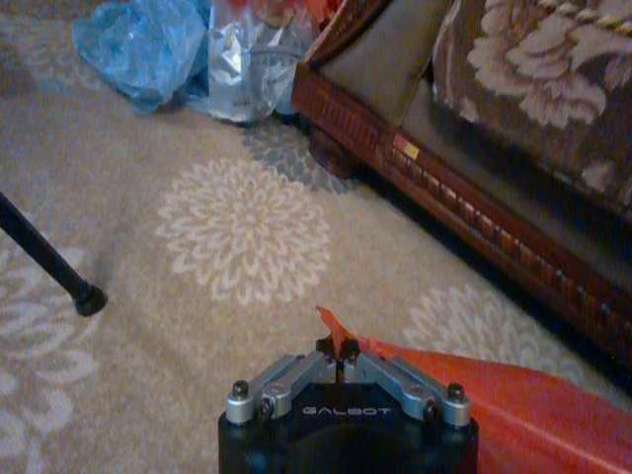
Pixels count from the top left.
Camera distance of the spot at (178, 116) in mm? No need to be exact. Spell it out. Seven hundred seventy-one millimetres
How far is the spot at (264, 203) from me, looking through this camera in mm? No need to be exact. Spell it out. Six hundred seventy-six millimetres
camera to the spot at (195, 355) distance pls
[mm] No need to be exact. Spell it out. Four hundred thirty-eight millimetres
